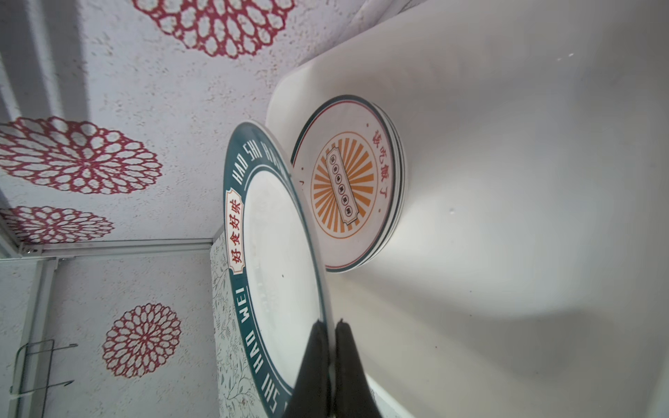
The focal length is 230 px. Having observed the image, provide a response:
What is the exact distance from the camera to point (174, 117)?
0.370m

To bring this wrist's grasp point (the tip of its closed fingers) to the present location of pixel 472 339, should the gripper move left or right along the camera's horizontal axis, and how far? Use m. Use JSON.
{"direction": "right", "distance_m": 0.110}

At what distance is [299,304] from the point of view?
0.155 m

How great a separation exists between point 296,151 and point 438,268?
22.1 cm

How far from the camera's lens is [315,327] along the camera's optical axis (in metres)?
0.090

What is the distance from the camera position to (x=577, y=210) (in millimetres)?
145

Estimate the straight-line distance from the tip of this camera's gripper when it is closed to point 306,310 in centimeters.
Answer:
5.7

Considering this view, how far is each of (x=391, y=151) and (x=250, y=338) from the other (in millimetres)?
186

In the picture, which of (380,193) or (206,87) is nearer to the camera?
(380,193)

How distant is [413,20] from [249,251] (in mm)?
214

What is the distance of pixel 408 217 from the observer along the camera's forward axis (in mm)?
230

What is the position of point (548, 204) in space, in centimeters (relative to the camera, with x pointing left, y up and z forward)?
(-14.5, 0.0, 15.5)

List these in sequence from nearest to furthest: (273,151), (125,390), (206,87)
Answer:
(273,151)
(206,87)
(125,390)

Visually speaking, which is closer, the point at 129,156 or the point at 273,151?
the point at 273,151

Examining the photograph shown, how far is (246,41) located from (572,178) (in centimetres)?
35.3

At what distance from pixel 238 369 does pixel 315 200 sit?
0.484 meters

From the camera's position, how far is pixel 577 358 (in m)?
0.141

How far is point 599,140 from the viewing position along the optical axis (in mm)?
139

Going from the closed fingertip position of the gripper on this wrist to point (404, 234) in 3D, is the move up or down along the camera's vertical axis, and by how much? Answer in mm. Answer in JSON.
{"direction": "up", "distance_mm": 23}

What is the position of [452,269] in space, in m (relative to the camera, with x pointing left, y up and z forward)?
(-0.102, -0.051, 0.199)

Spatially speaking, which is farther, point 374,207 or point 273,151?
point 374,207

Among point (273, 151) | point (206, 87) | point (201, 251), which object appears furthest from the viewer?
point (201, 251)

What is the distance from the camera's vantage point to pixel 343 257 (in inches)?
9.67

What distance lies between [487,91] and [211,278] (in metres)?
0.895

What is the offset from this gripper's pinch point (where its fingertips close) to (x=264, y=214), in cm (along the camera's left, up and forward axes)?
(5.3, 4.4, 8.7)

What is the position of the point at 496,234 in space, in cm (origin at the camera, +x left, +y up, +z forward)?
(-12.4, -2.1, 17.6)

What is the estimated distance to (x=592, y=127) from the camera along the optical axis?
0.466 ft
